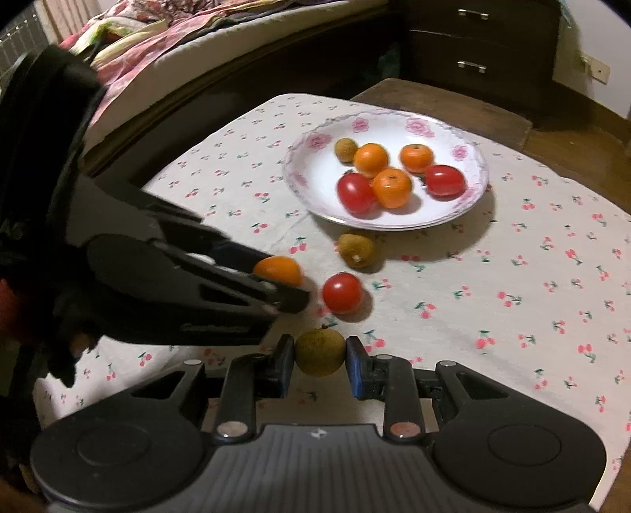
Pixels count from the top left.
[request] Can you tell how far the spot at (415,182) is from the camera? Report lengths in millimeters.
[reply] The camera is 260 mm from the spot at (415,182).
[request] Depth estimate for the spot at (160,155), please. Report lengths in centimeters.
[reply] It's about 38.1 cm away.
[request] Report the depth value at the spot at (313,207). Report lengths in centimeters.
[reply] 22.6 cm or so.
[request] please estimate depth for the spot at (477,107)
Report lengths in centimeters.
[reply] 36.7 cm or so.
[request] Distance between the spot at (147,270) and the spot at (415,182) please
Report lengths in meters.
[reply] Around 0.241 m, point to point.
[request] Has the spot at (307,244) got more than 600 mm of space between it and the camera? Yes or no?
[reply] no
